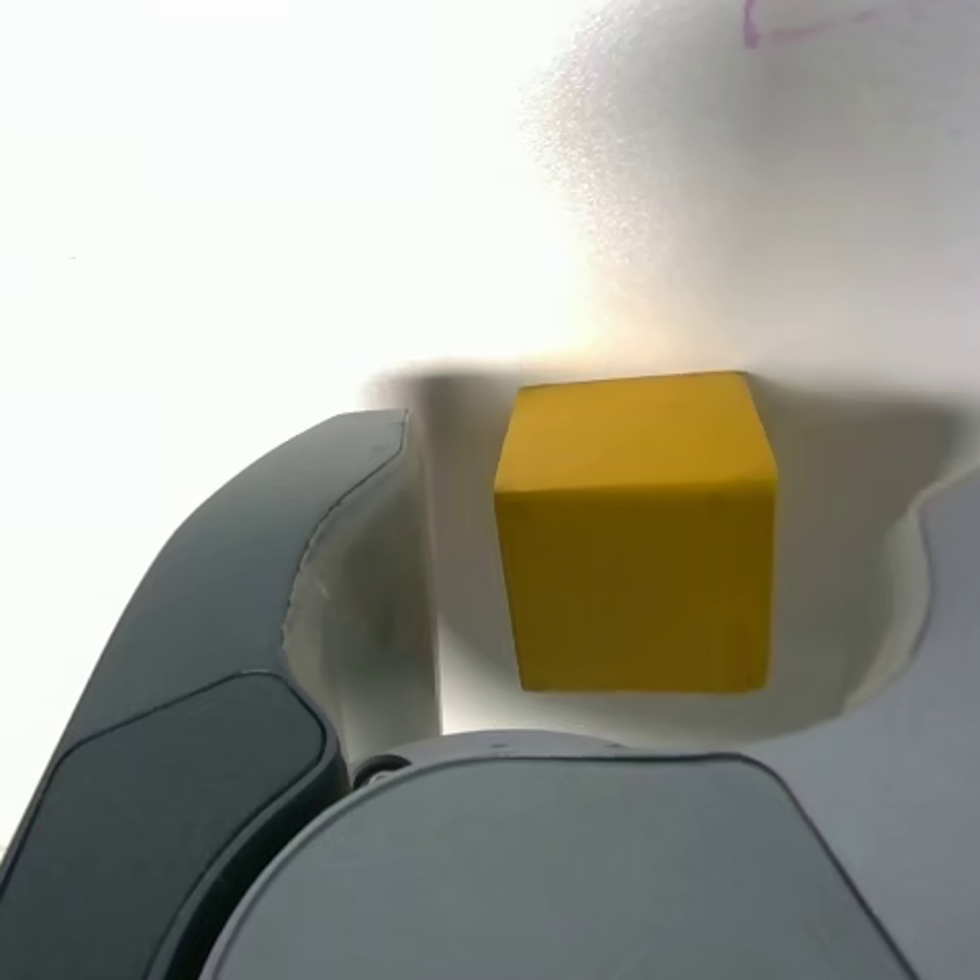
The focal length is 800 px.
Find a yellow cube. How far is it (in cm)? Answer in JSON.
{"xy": [633, 484], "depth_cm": 11.3}
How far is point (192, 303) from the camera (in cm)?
15.6
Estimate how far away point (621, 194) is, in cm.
13.0
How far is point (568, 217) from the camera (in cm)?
13.3
